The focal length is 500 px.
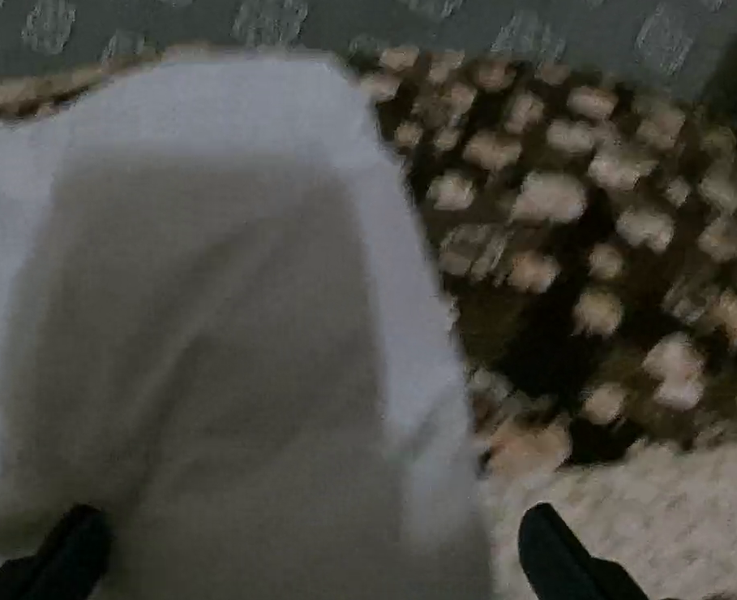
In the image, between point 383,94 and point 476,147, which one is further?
point 383,94

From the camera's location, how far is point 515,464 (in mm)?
178

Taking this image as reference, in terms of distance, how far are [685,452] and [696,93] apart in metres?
0.51

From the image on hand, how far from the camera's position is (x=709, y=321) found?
0.764 ft

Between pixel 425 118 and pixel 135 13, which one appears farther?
pixel 135 13

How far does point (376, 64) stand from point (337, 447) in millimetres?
417

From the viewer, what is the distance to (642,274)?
255 millimetres

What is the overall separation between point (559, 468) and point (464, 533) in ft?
0.27

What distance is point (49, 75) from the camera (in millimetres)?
476

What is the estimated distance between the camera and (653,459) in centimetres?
17.7

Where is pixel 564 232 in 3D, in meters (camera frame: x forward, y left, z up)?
(0.277, -0.114, 0.041)

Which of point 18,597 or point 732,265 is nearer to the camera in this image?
point 18,597

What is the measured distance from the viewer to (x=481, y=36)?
485 millimetres

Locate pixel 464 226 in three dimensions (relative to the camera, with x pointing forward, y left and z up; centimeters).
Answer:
(27.8, -5.4, 4.2)

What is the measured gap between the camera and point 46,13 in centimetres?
45.2

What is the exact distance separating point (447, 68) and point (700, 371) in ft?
1.12

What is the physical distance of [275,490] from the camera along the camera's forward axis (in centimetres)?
10.9

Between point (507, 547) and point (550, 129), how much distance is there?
1.039 feet

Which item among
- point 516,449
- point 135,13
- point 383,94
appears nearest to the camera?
point 516,449

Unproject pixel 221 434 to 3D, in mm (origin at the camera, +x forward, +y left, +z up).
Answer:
(116, 36, -32)

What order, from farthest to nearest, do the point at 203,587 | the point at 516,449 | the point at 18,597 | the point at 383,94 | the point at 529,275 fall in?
the point at 383,94 > the point at 529,275 > the point at 516,449 > the point at 203,587 > the point at 18,597

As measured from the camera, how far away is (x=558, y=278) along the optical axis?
9.84 inches

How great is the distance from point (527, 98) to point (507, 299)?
24.7 cm
